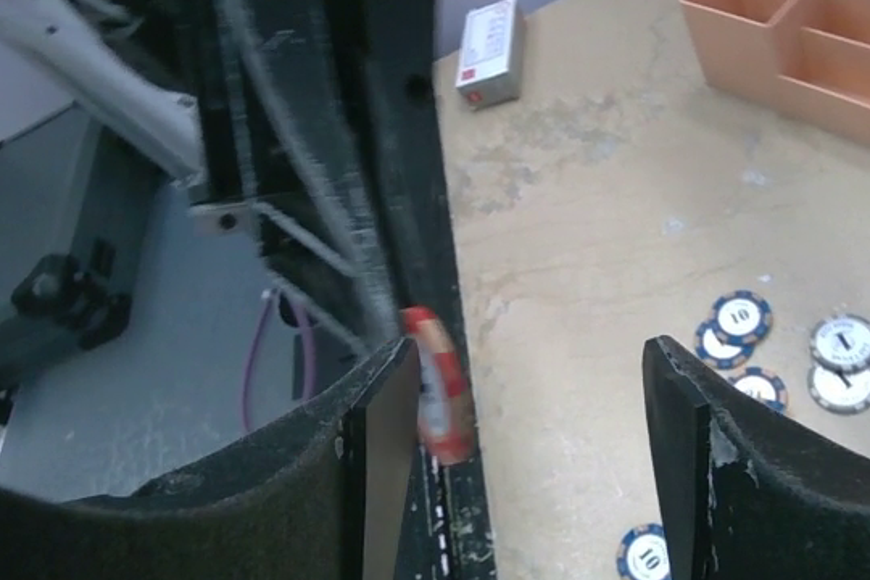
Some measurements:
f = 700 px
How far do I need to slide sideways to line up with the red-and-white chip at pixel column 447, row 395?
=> Left 20 mm.
